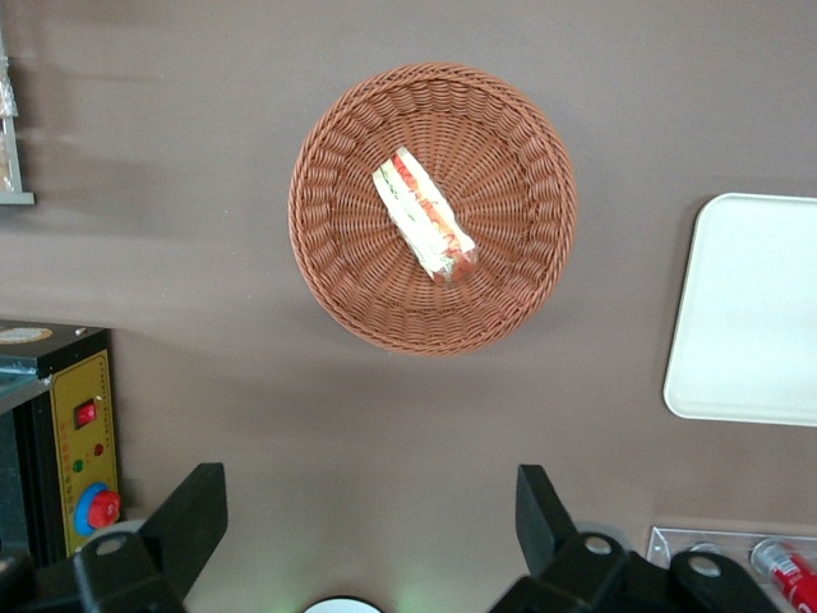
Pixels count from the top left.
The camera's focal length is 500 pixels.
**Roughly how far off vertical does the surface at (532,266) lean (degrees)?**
33

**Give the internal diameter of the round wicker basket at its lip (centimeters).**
27.4

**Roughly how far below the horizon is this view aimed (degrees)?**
77

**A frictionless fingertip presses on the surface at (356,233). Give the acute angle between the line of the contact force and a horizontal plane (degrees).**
84

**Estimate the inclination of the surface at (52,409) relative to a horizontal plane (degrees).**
86

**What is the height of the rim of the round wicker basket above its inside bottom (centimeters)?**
4.6

